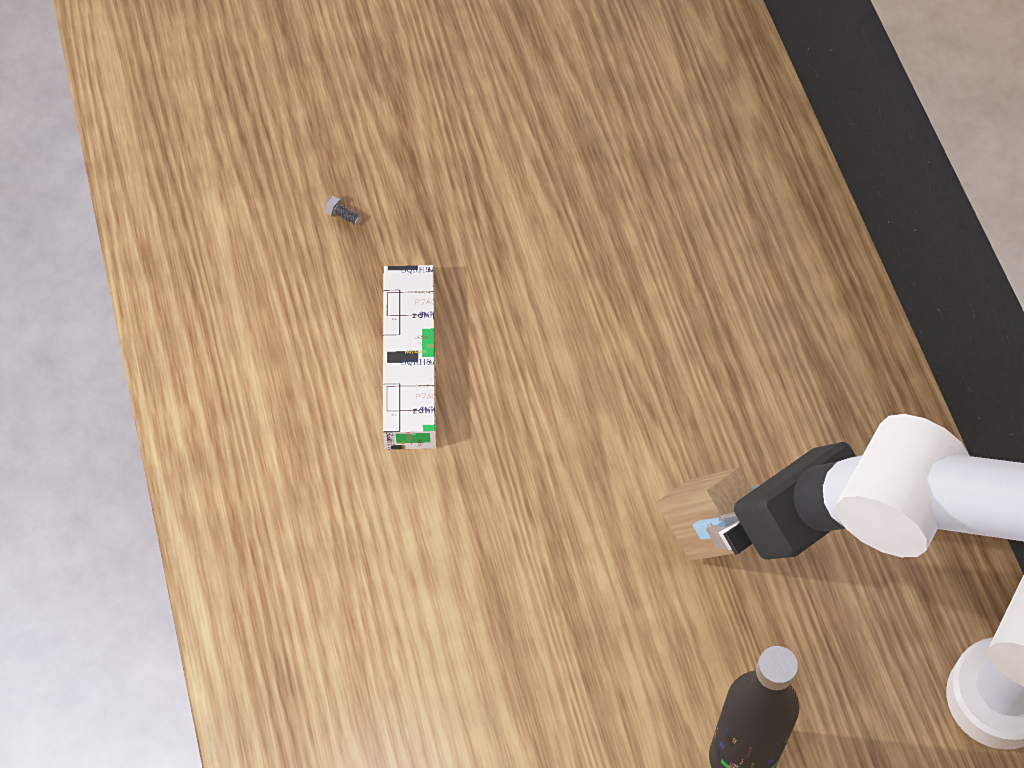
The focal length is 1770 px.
What's the distance from my viewpoint to the bolt @ column 341, row 211?
6 feet
What's the z-distance of point column 743, row 727 from the camera?
5 feet
Estimate the distance from the camera to the bottle @ column 757, row 714.
5 feet
Distance of the box @ column 409, row 358 from the lens?
6 feet
Which is nearer to us in this shot, point column 897, row 422 or point column 433, row 592?
point column 897, row 422
Depth of point column 819, row 457 from the viewer?
5 feet
Can you tell if point column 990, row 720 is more than 2.8 feet away from the camera? True or false?
true
